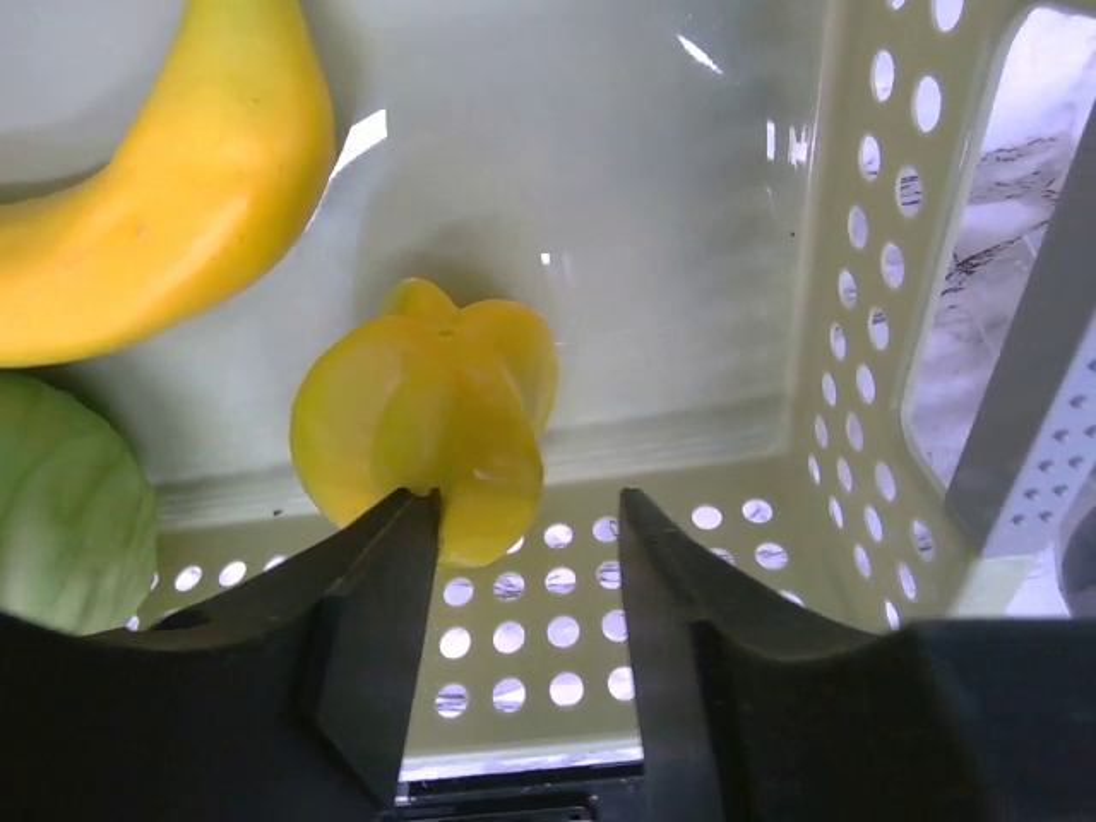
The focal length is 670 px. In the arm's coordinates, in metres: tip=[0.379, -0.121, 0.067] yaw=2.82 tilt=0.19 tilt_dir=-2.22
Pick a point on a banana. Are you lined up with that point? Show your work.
Banana: pixel (208, 192)
Going straight down, the gripper lands at: (523, 503)
Gap right in the image ≈ -0.053 m
Gap up in the image ≈ 0.065 m
Image right, in the arm's axes = (cos(yaw), sin(yaw)) = (cos(2.82), sin(2.82)) = (-0.949, 0.316)
Image up, in the arm's axes = (-sin(yaw), cos(yaw)) = (-0.316, -0.949)
Move = gap right * image right + gap up * image up = -0.053 * (-0.949, 0.316) + 0.065 * (-0.316, -0.949) = (0.030, -0.078) m
Goal = tip + move = (0.379, -0.121) + (0.030, -0.078) = (0.409, -0.199) m
Length of the move = sqrt(0.030^2 + (-0.078)^2) = 0.084 m
Lined up (within 0.02 m)? 0.084 >= 0.02, so no
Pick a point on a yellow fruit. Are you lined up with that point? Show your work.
Yellow fruit: pixel (432, 398)
Going straight down, the gripper lands at: (523, 503)
Gap right in the image ≈ -0.018 m
Gap up in the image ≈ 0.029 m
Image right, in the arm's axes = (cos(yaw), sin(yaw)) = (cos(2.82), sin(2.82)) = (-0.949, 0.316)
Image up, in the arm's axes = (-sin(yaw), cos(yaw)) = (-0.316, -0.949)
Move = gap right * image right + gap up * image up = -0.018 * (-0.949, 0.316) + 0.029 * (-0.316, -0.949) = (0.008, -0.033) m
Goal = tip + move = (0.379, -0.121) + (0.008, -0.033) = (0.387, -0.154) m
Length of the move = sqrt(0.008^2 + (-0.033)^2) = 0.034 m
Lined up (within 0.02 m)? 0.034 >= 0.02, so no
